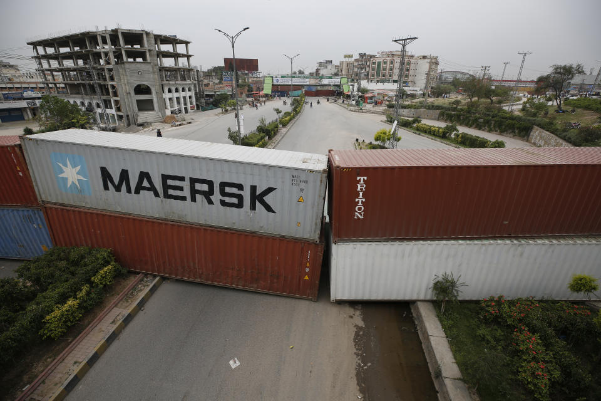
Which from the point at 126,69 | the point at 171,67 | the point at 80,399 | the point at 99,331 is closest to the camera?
the point at 80,399

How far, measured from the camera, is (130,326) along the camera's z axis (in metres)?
7.71

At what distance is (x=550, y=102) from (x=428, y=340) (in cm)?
7311

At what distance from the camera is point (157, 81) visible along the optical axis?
45.1 m

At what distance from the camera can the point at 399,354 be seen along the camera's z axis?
716cm

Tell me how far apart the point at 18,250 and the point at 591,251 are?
18.4m

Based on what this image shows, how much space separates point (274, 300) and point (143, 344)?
370 centimetres

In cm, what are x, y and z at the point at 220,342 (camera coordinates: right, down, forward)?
(-214, 380, 732)

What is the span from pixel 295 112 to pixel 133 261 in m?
44.7

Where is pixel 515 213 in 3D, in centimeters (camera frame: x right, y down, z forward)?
(575, 36, 730)

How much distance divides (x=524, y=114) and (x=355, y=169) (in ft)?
155

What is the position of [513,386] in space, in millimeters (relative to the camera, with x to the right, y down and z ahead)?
(4665, 4074, 5988)

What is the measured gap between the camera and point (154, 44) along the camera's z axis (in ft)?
145

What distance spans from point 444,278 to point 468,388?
2.66 metres

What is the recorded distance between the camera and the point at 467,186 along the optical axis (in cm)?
702

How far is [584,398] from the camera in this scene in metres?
5.50

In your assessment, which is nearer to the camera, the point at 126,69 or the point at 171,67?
the point at 126,69

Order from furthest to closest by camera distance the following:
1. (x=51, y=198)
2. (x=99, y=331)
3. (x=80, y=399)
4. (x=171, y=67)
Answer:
1. (x=171, y=67)
2. (x=51, y=198)
3. (x=99, y=331)
4. (x=80, y=399)

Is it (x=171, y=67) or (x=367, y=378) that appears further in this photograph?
(x=171, y=67)

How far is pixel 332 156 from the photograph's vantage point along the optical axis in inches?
324

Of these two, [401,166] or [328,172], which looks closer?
[401,166]

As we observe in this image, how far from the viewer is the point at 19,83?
6400 centimetres

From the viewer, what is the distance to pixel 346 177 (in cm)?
695
